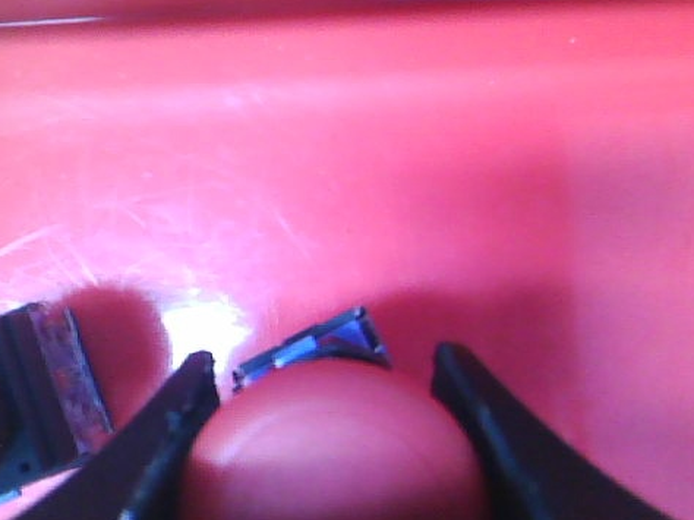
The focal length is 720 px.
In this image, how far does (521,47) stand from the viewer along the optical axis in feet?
0.597

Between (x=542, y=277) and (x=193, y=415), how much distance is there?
0.112m

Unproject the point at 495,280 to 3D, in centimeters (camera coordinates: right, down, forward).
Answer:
(3.7, 0.5, 18.0)

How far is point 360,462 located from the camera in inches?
3.11

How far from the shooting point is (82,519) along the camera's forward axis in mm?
71

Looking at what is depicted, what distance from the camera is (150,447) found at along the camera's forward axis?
0.277 feet

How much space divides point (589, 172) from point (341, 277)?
67mm

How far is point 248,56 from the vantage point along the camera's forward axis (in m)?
0.179

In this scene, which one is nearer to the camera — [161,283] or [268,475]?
[268,475]

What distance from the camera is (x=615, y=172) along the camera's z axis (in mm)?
182

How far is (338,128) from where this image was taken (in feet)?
0.589

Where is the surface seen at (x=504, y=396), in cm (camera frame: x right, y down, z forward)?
(2.1, 1.8, 9.7)

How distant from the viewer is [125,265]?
0.578 feet

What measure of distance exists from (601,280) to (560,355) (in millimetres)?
21

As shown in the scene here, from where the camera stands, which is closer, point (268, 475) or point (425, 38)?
point (268, 475)

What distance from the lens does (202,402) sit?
97 mm

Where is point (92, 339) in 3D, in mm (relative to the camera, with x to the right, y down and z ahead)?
(-62, 19, 175)

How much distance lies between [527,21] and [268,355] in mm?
107

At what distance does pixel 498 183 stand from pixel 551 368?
0.153ft
